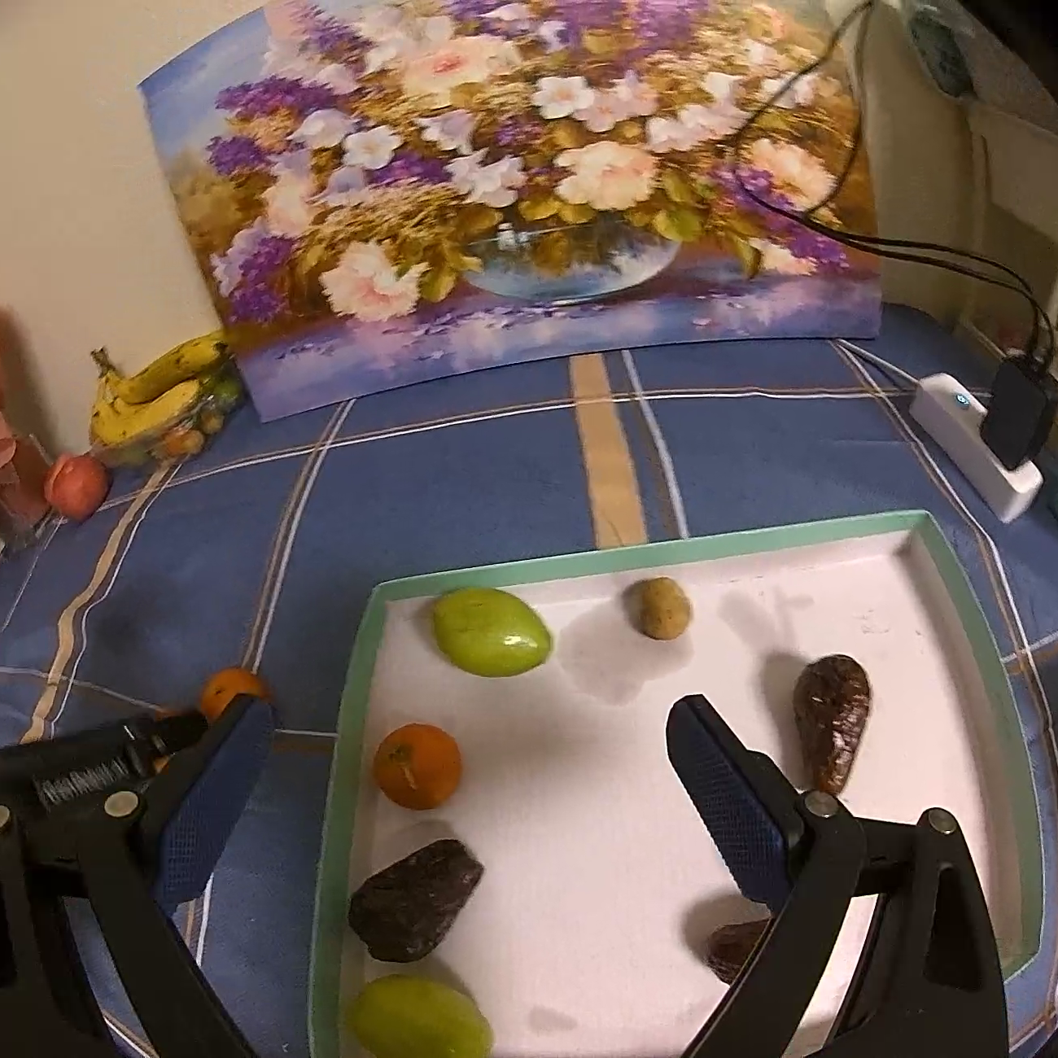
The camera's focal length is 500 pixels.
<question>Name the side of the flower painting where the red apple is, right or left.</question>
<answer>Left</answer>
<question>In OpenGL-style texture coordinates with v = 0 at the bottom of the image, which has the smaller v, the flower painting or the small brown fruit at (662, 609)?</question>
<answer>The small brown fruit</answer>
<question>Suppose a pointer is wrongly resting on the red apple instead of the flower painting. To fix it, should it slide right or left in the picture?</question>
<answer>Right</answer>
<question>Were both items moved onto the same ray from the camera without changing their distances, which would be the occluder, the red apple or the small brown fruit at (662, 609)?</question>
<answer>The small brown fruit</answer>
